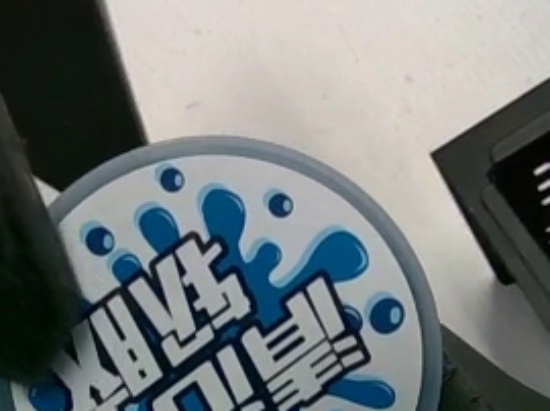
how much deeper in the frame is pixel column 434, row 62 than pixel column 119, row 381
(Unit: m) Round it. 0.29
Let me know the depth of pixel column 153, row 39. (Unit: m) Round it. 0.48
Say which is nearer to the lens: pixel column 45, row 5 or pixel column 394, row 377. pixel column 394, row 377
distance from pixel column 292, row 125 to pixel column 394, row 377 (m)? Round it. 0.32
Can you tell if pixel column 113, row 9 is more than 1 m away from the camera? no
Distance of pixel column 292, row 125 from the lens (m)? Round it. 0.42
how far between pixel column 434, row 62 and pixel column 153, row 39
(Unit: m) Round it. 0.17
